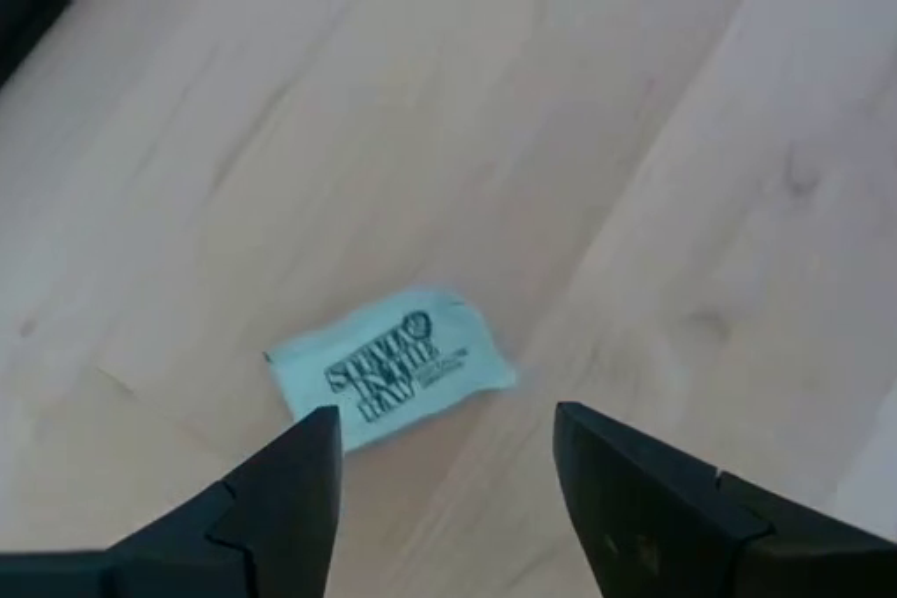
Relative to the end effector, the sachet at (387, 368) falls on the left.
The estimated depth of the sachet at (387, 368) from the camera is 6 inches.
